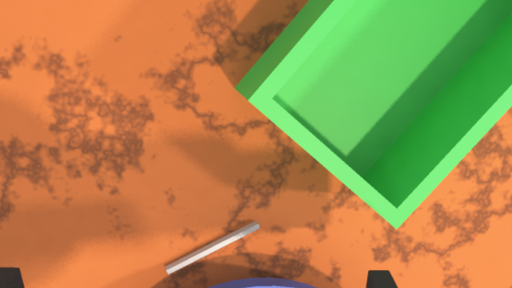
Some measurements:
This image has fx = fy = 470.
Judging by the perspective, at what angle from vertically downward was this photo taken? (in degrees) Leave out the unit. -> 15
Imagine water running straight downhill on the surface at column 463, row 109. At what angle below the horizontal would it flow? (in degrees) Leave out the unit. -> 90
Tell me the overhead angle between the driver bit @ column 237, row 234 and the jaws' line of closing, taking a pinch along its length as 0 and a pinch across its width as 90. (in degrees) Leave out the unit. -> 26
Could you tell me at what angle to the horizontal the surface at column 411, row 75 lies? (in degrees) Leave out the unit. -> 0
